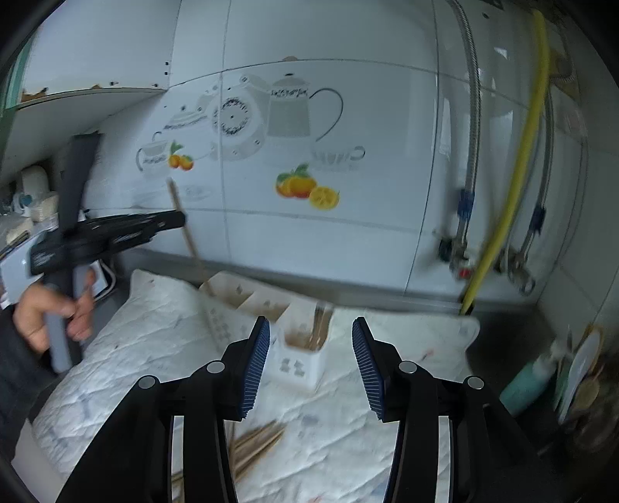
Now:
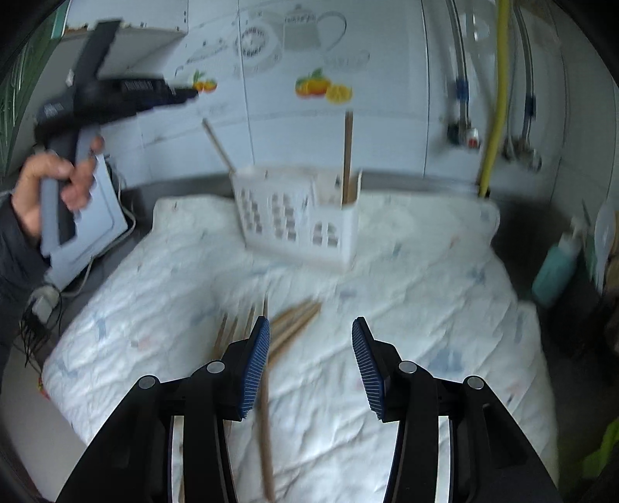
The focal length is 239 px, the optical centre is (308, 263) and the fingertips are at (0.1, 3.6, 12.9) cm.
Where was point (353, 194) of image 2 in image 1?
[323, 333]
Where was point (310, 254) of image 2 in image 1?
[277, 375]
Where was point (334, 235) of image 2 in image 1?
[301, 369]
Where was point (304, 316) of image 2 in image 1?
[268, 439]
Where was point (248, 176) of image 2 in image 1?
[220, 291]
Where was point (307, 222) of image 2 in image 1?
[275, 354]
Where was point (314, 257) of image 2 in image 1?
[282, 379]
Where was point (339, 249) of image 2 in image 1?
[306, 379]
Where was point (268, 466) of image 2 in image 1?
out of view
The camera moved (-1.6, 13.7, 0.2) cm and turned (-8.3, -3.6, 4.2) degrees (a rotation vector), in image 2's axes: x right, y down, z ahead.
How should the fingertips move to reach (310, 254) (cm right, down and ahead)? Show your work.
Same point in image 1: (277, 375)
Lens distortion: too large to triangulate
Depth ≈ 35.1 cm
Right of the camera = (x - centre x) · depth / focal length = (310 - 308) · 35.1 / 239 = 0.3 cm
Down from the camera = (y - centre y) · depth / focal length = (254 - 263) · 35.1 / 239 = -1.3 cm
From the fingertips = (right, down, depth) - fingertips = (0.3, -1.3, 35.1) - (0.1, 3.6, 12.9) = (0.2, -4.9, 22.2) cm
Between the fingers? no
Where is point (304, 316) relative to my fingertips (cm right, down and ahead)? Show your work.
Same point in image 1: (268, 439)
Lens distortion: too large to triangulate
Depth ≈ 28.7 cm
Right of the camera = (x - centre x) · depth / focal length = (304 - 308) · 28.7 / 239 = -0.5 cm
Down from the camera = (y - centre y) · depth / focal length = (316 - 263) · 28.7 / 239 = 6.4 cm
From the fingertips = (right, down, depth) - fingertips = (-0.5, 6.4, 28.7) - (0.1, 3.6, 12.9) = (-0.6, 2.8, 15.8) cm
Between the fingers? no
